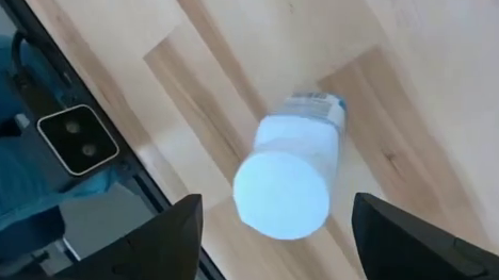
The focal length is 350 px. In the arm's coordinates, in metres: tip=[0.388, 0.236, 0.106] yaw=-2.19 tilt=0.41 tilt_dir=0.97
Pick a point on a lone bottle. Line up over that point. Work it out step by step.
Lone bottle: at (288, 174)
Going straight down, the gripper lands at: (302, 180)
Offset right in the image ≈ -0.005 m
Offset up in the image ≈ 0.002 m
Image right, in the arm's axes = (cos(yaw), sin(yaw)) = (cos(-2.19), sin(-2.19)) = (-0.580, -0.814)
Image up, in the arm's axes = (-sin(yaw), cos(yaw)) = (0.814, -0.580)
Move = offset right · image right + offset up · image up = -0.005 · (-0.580, -0.814) + 0.002 · (0.814, -0.580) = (0.005, 0.003) m
Goal = tip + move = (0.388, 0.236) + (0.005, 0.003) = (0.393, 0.239) m
Length of the move = √(0.005² + 0.003²) = 0.006 m
Lined up to begin with (within 0.02 m)? 0.006 < 0.02, so yes
